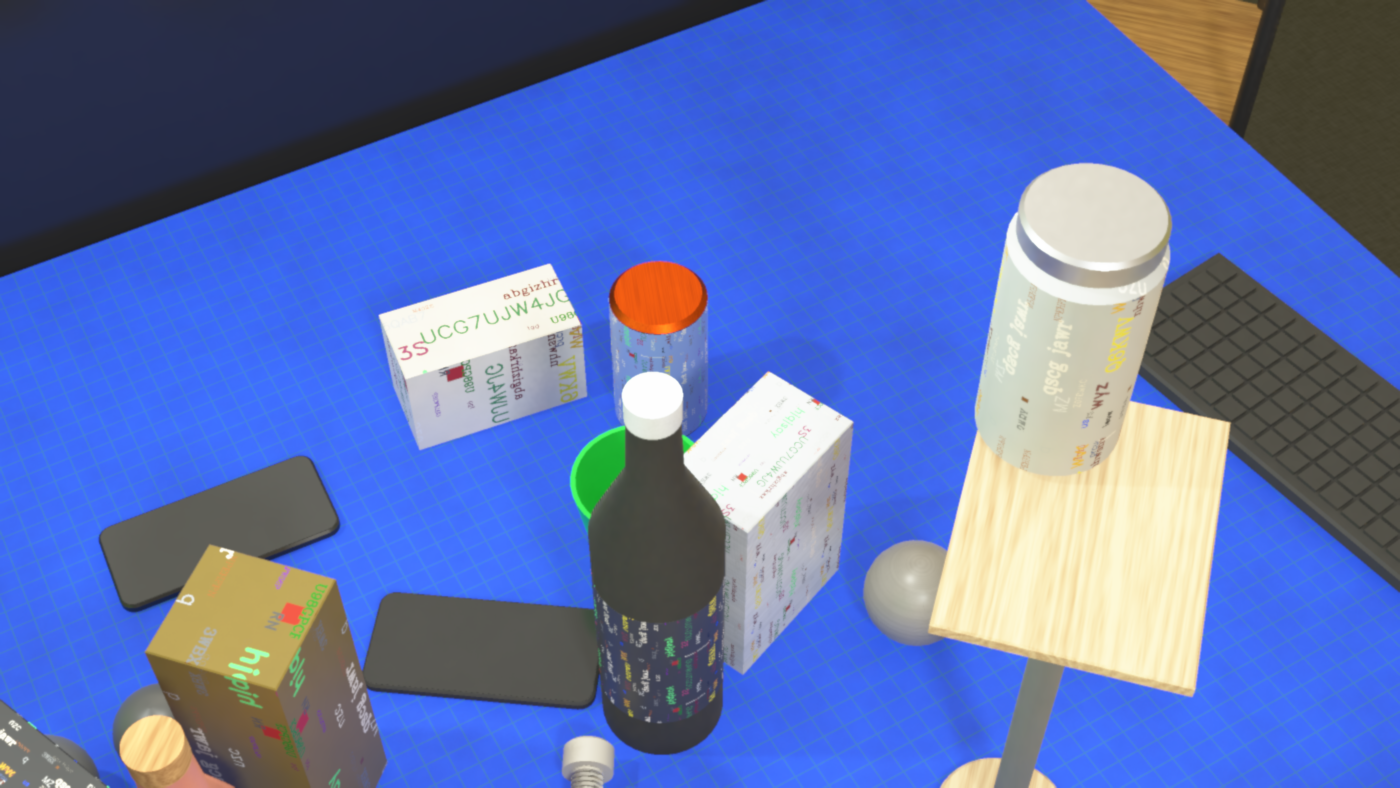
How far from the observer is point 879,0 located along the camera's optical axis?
157.4 centimetres

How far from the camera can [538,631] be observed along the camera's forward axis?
1.15m

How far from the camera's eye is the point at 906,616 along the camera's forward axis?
3.629ft

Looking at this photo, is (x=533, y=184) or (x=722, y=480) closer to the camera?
(x=722, y=480)

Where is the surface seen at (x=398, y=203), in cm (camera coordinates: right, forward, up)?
(-23.8, 141.1, 15.0)

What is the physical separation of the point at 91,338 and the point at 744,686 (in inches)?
22.11

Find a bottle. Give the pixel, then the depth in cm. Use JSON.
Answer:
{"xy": [658, 582], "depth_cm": 95.6}

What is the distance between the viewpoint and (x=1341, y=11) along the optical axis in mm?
2757

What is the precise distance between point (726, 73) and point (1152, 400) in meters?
0.47

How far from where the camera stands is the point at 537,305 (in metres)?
1.23

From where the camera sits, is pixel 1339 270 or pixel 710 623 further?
pixel 1339 270

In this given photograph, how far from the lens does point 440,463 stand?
124.5cm

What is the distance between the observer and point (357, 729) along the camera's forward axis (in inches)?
40.49

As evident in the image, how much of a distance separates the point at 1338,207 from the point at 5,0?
6.082ft

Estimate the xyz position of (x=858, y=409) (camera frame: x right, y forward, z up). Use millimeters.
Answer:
(113, 1276, -11)

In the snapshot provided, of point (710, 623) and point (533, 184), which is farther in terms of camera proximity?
point (533, 184)

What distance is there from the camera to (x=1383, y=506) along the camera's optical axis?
1.20 meters

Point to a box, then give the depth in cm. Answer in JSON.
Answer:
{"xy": [267, 677], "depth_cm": 90.3}

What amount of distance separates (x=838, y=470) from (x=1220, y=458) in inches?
11.32
